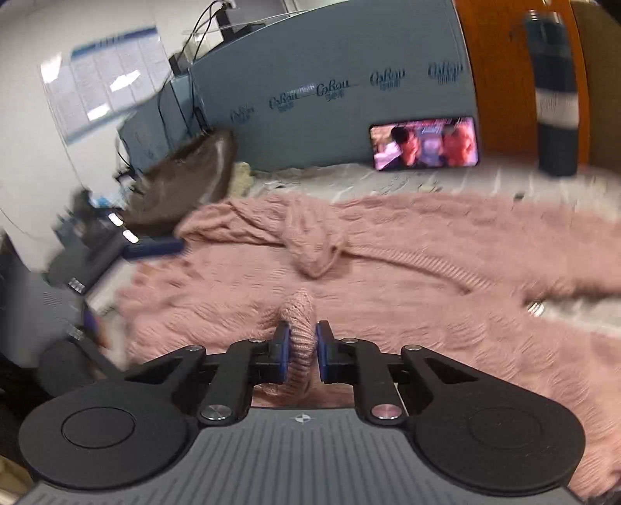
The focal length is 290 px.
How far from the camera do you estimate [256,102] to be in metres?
0.440

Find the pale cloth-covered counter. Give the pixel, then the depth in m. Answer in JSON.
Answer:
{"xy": [349, 179], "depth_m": 0.407}

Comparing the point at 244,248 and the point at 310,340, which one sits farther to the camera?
the point at 244,248

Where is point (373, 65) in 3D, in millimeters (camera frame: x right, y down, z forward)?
(101, -274, 338)

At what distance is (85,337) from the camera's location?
0.503ft

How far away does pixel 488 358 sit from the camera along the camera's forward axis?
12.4 cm

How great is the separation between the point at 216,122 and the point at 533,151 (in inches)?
21.86

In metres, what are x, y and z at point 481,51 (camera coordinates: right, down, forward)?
(0.268, -0.308, 0.285)

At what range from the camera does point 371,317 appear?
186 millimetres

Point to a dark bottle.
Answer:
(555,93)

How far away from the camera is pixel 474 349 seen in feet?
0.438

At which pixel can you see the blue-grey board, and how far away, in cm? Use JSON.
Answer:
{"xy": [310, 51], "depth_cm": 35.5}

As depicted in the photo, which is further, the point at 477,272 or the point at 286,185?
the point at 286,185

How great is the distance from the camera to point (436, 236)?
227mm

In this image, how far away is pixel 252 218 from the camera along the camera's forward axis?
12.95 inches

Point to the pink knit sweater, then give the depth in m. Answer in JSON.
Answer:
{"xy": [388, 272], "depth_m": 0.218}

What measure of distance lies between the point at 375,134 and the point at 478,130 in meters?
0.156

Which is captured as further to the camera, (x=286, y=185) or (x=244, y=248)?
(x=286, y=185)

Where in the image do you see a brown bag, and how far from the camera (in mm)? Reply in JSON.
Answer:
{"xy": [186, 182], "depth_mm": 440}

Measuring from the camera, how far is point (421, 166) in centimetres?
37.9

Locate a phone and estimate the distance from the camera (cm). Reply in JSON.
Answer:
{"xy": [425, 142], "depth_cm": 36.5}

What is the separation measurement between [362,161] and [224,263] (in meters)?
0.280

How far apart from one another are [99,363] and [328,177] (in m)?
0.390
